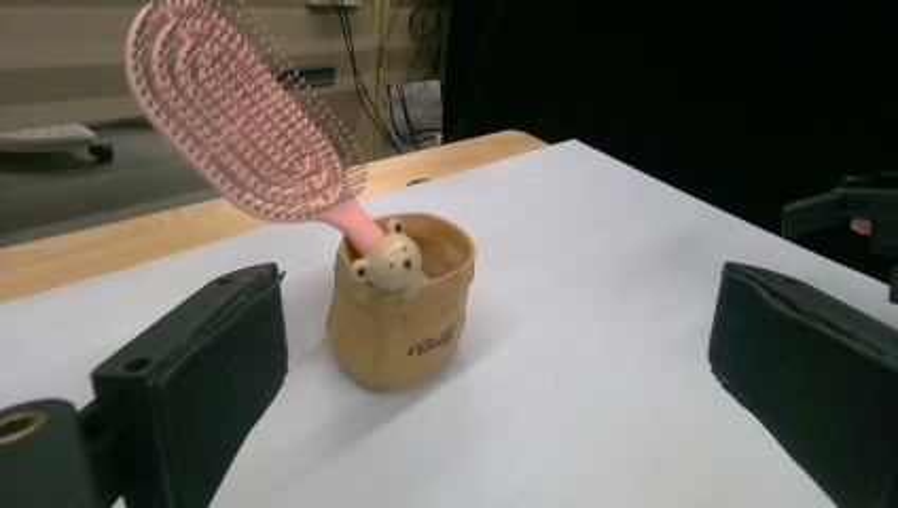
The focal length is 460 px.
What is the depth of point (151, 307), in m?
0.296
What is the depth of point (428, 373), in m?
0.286
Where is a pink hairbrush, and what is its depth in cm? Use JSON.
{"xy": [257, 132], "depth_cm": 22.8}
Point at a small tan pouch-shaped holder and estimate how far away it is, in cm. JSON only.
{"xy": [394, 333], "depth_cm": 24.2}
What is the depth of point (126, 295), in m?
0.301
